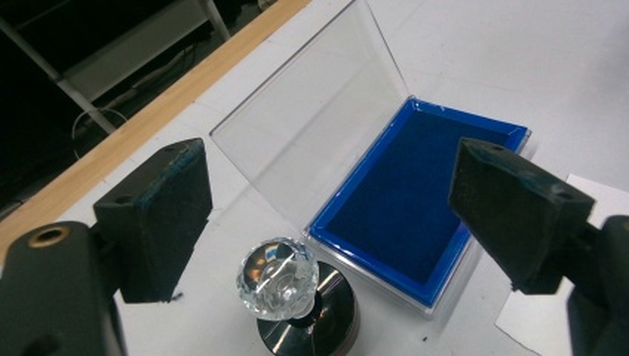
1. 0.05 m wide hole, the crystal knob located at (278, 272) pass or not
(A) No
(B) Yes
B
